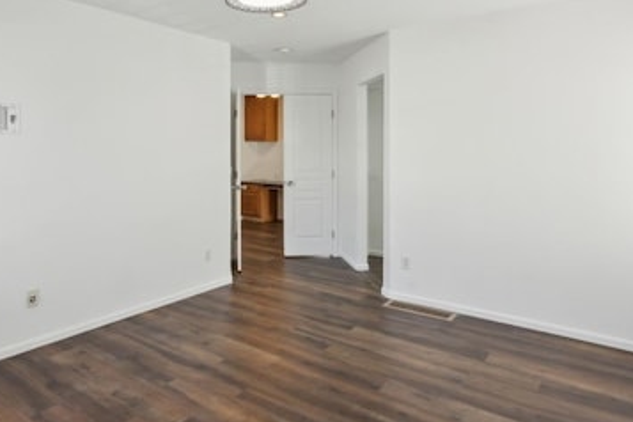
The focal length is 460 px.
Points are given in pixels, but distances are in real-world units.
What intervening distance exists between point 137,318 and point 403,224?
251cm

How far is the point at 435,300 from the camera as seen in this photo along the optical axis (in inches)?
173

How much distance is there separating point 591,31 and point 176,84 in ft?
10.9

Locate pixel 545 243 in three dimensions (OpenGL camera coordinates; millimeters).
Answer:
(1711, -218, -3845)

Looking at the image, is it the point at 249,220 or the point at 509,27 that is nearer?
the point at 509,27

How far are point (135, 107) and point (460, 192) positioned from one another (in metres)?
2.88

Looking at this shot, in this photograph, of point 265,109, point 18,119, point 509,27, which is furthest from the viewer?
point 265,109

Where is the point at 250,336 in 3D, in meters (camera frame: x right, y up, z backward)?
(-0.52, -0.92, -3.56)

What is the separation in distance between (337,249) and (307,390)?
3434 mm

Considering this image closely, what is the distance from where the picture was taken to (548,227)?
3.82 m

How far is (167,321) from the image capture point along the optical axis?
12.3 ft

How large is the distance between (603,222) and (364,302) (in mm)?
1970

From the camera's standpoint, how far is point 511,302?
4.05 metres

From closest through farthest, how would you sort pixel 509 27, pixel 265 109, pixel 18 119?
pixel 18 119 < pixel 509 27 < pixel 265 109

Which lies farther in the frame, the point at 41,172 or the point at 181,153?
the point at 181,153

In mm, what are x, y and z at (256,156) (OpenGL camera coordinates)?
(-1206, 1071, -8704)

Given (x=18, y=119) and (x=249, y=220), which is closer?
(x=18, y=119)

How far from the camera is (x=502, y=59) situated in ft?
12.5

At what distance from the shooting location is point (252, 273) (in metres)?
5.33

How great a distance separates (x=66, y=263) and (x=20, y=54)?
1550mm

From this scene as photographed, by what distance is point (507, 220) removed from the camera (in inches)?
156

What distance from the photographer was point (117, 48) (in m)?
3.47

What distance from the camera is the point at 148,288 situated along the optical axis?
4.00 m
